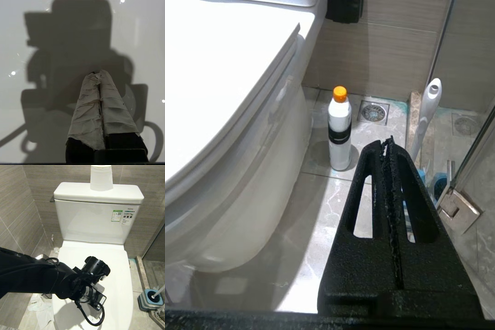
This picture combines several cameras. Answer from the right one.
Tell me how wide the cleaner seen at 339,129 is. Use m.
0.060
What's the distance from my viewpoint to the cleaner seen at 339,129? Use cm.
74.1
